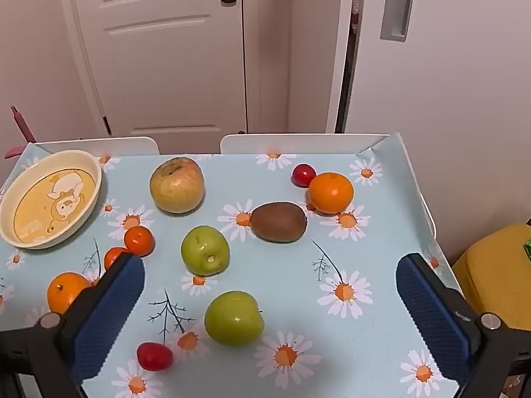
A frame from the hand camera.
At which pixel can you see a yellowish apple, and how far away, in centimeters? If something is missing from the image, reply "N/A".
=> (176, 184), 33.9cm
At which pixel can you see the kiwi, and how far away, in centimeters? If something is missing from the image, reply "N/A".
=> (278, 222), 33.1cm
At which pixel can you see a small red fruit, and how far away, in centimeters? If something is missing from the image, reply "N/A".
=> (303, 174), 40.3cm
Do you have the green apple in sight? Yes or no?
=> yes
